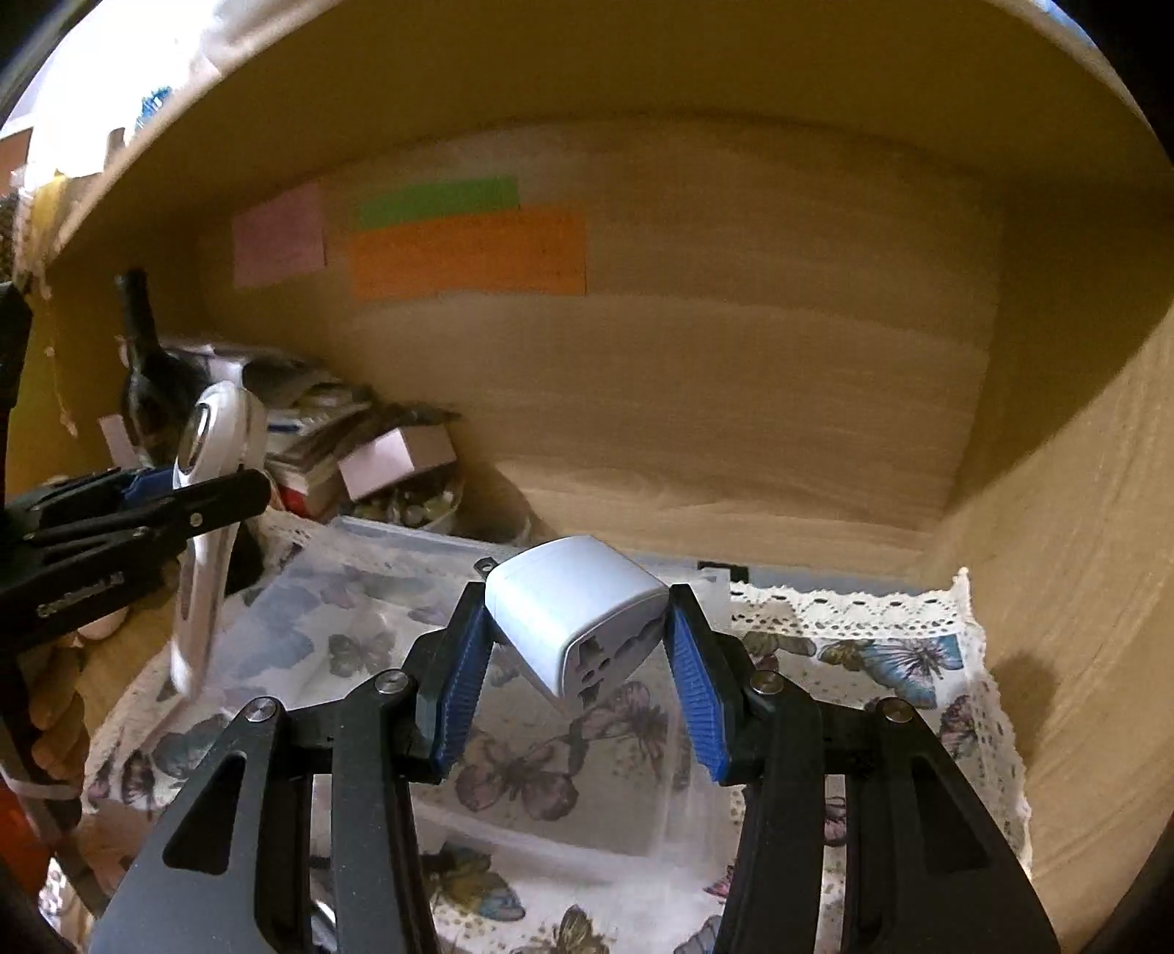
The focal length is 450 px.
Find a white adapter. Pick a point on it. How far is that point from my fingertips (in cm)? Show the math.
Where the fingertips would meet: at (580, 612), depth ≈ 12.9 cm
White adapter: at (580, 614), depth ≈ 9.7 cm
Ahead = object depth − fingertip depth = 9.7 − 12.9 = -3.2 cm
Right of the fingertips ≈ 0.0 cm
Down from the fingertips ≈ -0.9 cm
Distance = √(ahead² + right² + down²) = √((-3.2)² + 0.0² + (-0.9)²) = 3.3 cm
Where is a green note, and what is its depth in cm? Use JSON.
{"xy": [430, 200], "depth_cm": 28.1}
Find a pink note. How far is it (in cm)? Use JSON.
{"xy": [279, 243], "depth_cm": 32.1}
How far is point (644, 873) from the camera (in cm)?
15.5
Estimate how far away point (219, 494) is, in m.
0.128
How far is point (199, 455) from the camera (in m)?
0.129
